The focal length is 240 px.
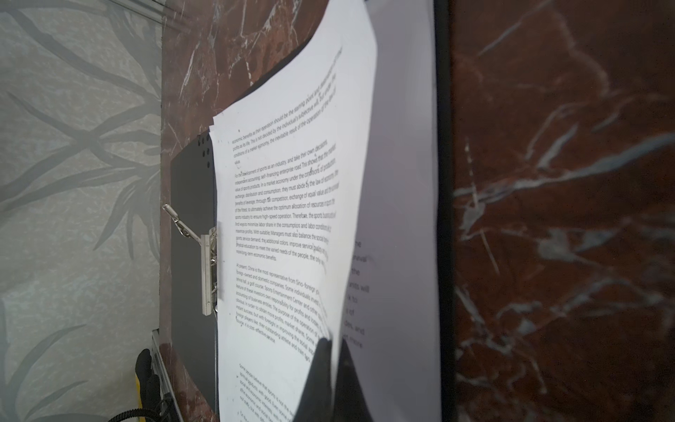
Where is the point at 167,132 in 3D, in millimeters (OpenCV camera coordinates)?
(-320, -148, 471)

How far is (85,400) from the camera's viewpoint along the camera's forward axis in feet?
1.799

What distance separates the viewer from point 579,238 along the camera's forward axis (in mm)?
64

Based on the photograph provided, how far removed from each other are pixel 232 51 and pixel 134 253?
56.8 cm

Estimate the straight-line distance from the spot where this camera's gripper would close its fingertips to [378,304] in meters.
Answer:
0.028

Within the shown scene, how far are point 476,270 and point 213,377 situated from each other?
0.309 m

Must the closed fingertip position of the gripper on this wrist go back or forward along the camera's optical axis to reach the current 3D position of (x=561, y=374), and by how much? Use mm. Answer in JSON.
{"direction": "back", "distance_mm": 28}

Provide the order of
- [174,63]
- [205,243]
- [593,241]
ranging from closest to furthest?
[593,241], [205,243], [174,63]

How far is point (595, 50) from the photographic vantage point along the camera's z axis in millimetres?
62

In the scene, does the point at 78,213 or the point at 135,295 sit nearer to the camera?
the point at 78,213

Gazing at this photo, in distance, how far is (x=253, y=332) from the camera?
0.190 m

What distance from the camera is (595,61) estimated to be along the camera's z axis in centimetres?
6.2

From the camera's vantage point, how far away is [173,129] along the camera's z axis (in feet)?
1.416

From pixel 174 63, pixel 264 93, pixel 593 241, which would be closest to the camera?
pixel 593 241

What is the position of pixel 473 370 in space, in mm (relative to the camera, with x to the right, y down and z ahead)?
(50, 51, 82)

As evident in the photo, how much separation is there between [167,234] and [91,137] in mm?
271

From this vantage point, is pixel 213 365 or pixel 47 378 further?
pixel 47 378

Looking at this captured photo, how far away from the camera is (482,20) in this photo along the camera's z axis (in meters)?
0.080

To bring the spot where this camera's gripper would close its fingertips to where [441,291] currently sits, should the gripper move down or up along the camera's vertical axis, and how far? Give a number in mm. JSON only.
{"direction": "up", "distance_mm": 23}

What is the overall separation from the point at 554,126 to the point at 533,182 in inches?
0.60

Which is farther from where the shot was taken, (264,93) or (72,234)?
(72,234)

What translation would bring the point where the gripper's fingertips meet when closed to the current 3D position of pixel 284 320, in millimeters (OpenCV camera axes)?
(-28, 18, 65)

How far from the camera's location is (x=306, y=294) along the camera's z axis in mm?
143

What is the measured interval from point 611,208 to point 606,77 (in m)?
0.032

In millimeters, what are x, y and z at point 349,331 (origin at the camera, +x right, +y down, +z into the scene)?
(10, 54, 116)

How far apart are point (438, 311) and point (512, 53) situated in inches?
3.29

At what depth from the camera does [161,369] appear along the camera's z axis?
0.533m
